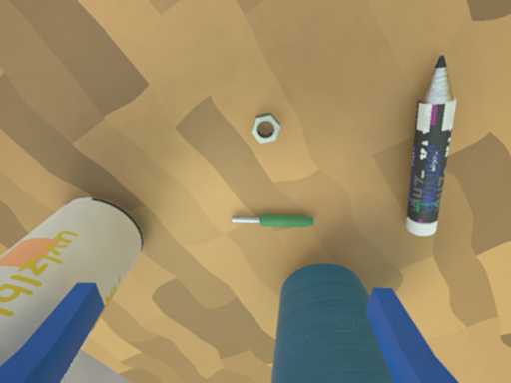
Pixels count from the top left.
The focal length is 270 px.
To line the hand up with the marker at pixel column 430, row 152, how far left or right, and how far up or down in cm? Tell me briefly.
Correction is 9.1 cm to the right and 4.0 cm up.

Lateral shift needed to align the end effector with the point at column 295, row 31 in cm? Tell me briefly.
Around 2.5 cm to the right.

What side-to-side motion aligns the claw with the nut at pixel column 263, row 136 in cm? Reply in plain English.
For the nut at pixel column 263, row 136: 1.2 cm to the right.

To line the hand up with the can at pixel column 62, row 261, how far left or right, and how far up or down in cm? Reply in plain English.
7.7 cm to the left and 0.1 cm up to line up with the can at pixel column 62, row 261.

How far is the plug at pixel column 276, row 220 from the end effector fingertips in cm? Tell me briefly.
Looks like 6.4 cm.

